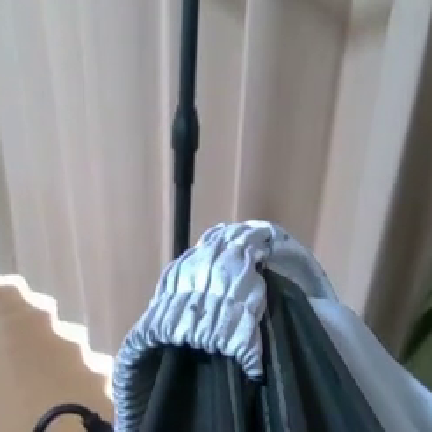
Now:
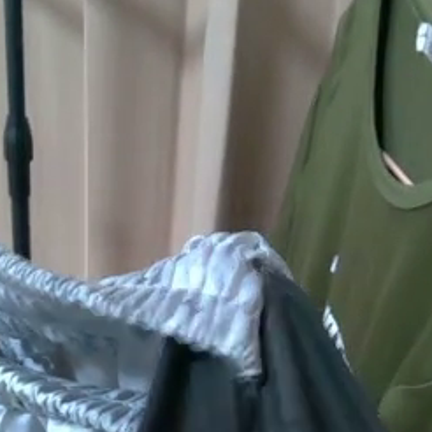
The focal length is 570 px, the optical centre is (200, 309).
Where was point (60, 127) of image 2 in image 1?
[211, 103]
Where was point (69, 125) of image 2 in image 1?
[219, 101]
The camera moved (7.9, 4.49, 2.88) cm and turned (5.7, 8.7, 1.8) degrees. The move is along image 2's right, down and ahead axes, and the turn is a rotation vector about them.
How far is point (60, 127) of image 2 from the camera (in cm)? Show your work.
In image 1: (211, 103)
Lens distortion: small
With the camera's turn undone = (211, 103) rotated by (-5.7, -8.7, -1.8) degrees = (119, 165)
Disparity in x = 119 - 60 = 59 px
Pixels from centre = 119 - 200 = -81 px
Depth = (focal length · move right - pixels from centre · move ahead) / disparity = (570 · 7.9 - (-81) · 2.88) / 59 = (4503 - (-233.28)) / 59 = 4736.28 / 59 = 80.3 cm
